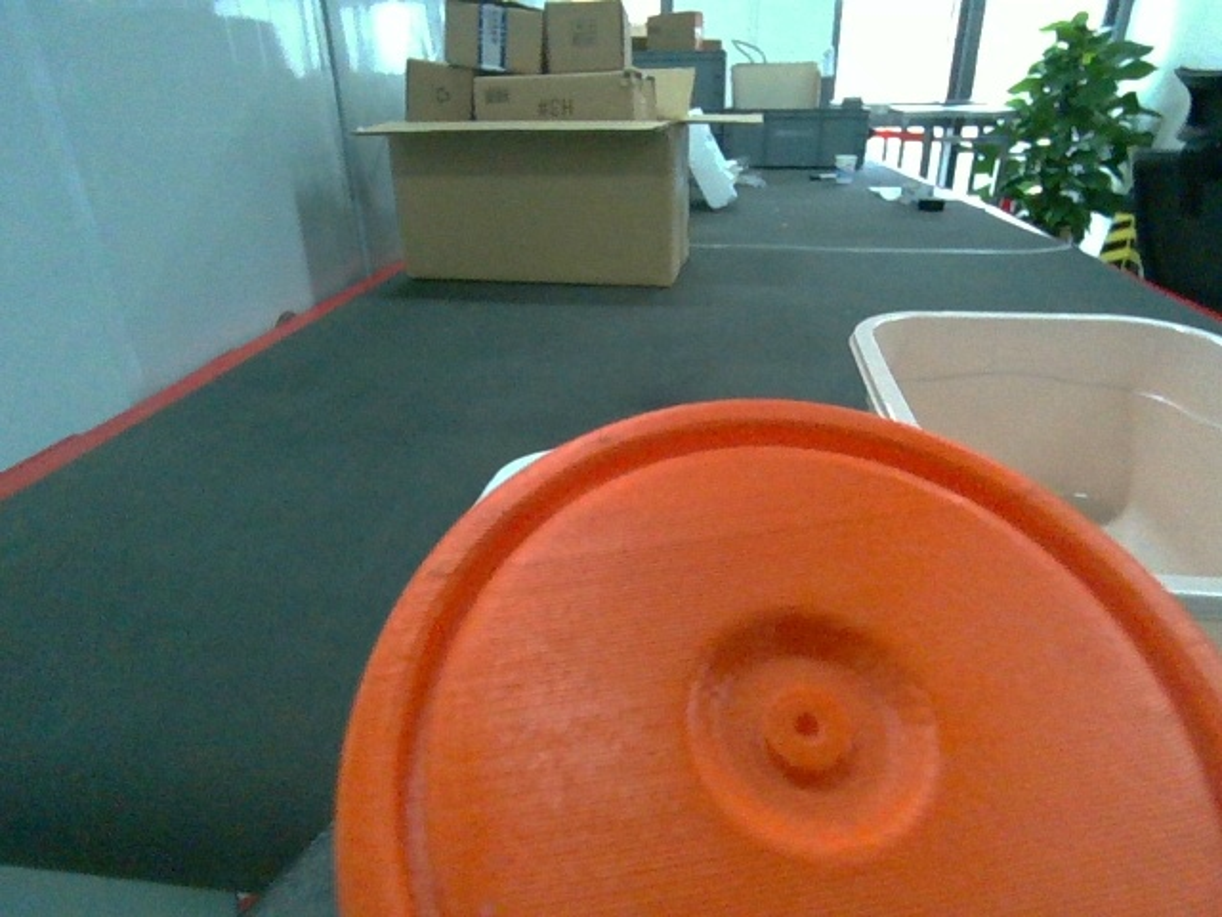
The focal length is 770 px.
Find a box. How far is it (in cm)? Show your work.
Pixel: (587, 33)
Endpoints: (547, 36), (629, 36)
Span in the image = 629 − 547 = 82 px
Actual span ≈ 12.6 cm
Distance from the camera = focal length × actual span / span in the image = 770 × 12.6 / 82 = 118.3 cm
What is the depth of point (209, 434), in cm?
75.9
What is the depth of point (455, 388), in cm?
85.8
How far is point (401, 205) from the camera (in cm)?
124.1
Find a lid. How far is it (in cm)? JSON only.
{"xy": [753, 658], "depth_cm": 8.0}
